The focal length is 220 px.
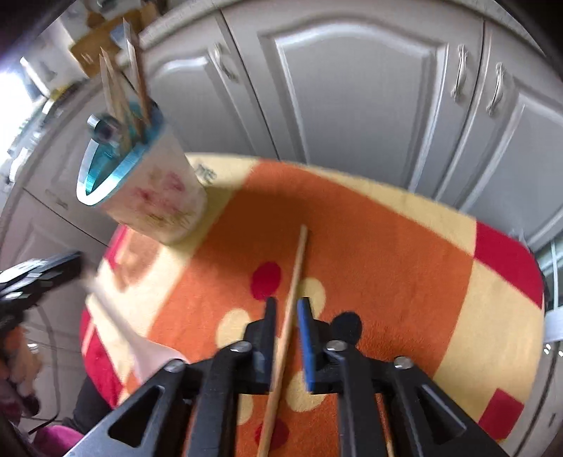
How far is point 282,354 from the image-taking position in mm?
158

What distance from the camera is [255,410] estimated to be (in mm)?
143

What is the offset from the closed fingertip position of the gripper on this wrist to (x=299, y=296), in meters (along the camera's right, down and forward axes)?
(0.012, 0.002, 0.047)

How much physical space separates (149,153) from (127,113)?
0.323 feet

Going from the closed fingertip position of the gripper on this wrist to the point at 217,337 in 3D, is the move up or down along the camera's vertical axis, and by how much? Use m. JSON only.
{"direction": "down", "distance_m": 0.042}

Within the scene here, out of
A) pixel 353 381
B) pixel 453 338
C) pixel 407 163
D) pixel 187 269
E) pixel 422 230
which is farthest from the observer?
pixel 407 163

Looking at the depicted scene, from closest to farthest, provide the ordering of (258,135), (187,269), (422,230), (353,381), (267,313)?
(353,381), (267,313), (422,230), (187,269), (258,135)

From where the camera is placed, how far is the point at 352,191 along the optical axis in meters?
0.20

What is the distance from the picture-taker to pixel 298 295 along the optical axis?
0.18 meters

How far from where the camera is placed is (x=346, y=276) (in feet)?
0.57

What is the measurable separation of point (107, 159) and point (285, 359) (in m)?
0.29

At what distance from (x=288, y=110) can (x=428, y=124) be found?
301mm

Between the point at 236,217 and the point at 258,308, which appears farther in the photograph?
the point at 236,217

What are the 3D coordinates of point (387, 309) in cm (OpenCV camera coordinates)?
(8.3, 4.8, 15.4)

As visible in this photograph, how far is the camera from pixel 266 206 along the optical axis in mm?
221

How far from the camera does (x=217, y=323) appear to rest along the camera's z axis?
183 millimetres

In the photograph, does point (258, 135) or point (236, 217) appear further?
point (258, 135)

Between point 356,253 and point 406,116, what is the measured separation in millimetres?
328

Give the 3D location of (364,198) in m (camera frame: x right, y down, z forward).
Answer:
(0.079, -0.050, 0.198)

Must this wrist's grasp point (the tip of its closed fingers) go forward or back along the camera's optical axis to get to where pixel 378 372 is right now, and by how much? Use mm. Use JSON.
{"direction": "back", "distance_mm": 63}

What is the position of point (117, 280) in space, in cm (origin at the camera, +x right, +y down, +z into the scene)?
(-23.5, 4.3, 24.0)

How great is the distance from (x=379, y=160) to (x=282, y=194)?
1.135 feet

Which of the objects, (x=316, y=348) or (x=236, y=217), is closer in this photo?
(x=316, y=348)

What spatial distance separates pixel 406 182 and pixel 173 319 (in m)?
0.55

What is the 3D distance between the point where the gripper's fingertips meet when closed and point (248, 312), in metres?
0.06

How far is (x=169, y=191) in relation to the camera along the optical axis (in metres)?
0.18

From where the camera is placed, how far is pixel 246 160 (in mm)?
261
